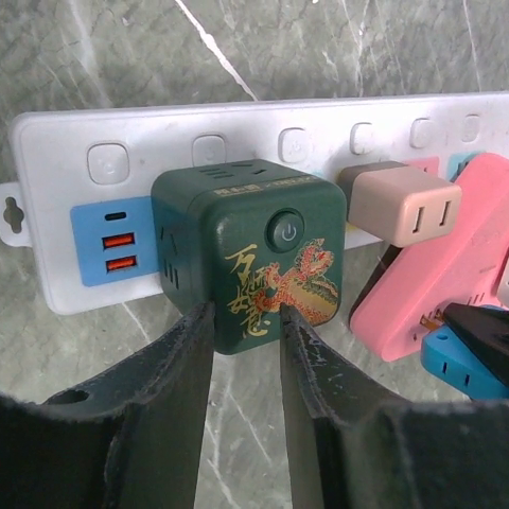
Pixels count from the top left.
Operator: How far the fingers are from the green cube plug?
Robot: Approximately 18 mm.
